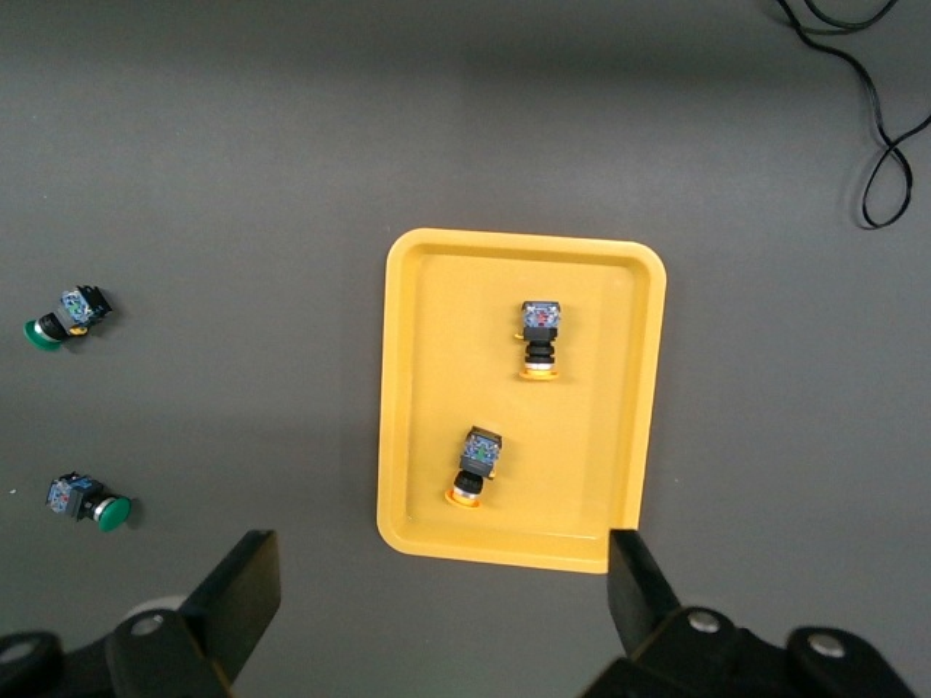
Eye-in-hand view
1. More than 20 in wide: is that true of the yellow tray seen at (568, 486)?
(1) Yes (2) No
2
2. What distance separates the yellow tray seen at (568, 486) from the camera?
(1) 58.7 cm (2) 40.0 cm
1
